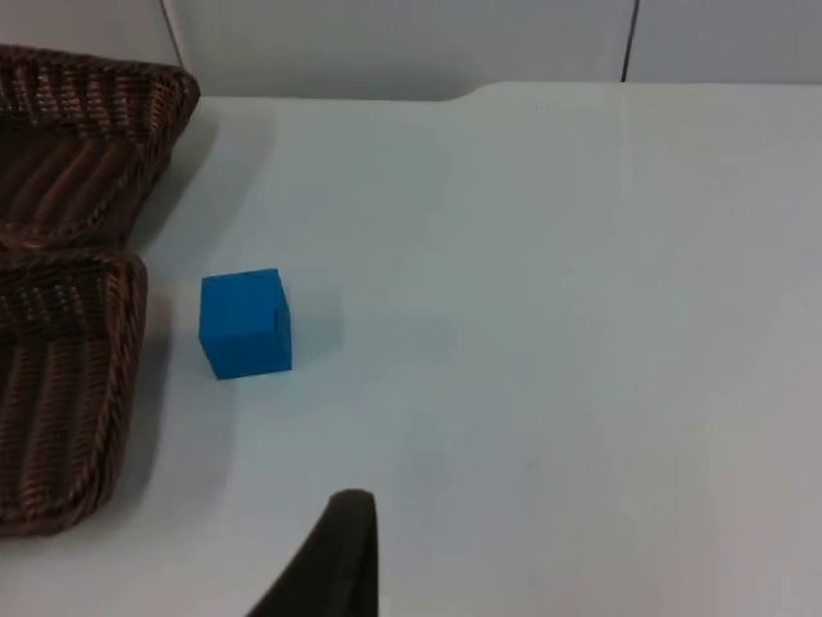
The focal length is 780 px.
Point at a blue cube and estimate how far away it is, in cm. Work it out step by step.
Pixel: (245, 323)
Edges: (237, 272), (251, 375)
Size in pixels = √((251 - 237)² + (375 - 272)²) = 104 px
Physical size ≈ 6.9 cm
Distance = focal length · physical size / size in pixels = 780 · 6.9 / 104 = 51.8 cm
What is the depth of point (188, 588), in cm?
44.1
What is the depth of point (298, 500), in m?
0.468
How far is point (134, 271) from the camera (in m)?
0.501
